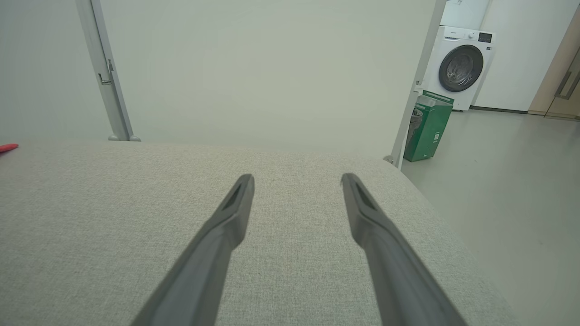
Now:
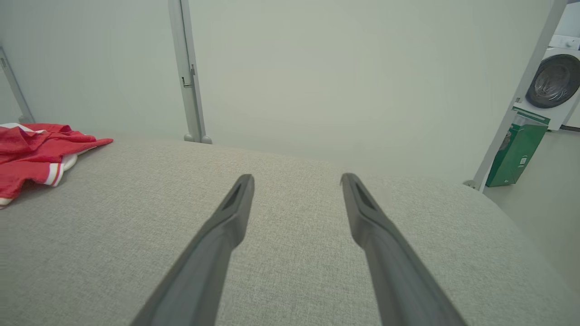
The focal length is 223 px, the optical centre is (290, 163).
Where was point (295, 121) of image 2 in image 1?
[229, 113]
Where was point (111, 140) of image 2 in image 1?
[16, 145]
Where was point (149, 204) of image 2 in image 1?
[58, 203]
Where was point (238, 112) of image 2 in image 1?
[168, 108]
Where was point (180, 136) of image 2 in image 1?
[103, 136]
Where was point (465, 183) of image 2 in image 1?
[385, 158]
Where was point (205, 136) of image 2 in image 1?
[133, 136]
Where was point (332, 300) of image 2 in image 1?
[242, 259]
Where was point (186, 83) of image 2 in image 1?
[105, 80]
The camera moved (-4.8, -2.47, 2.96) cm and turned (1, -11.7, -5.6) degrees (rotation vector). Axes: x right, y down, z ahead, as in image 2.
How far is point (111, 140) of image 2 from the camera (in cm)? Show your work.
Same point in image 1: (16, 145)
Lens distortion: too large to triangulate
Depth by eye ≈ 46.4 cm
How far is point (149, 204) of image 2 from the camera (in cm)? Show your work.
Same point in image 1: (58, 203)
Lens distortion: too large to triangulate
Depth by eye ≈ 28.3 cm
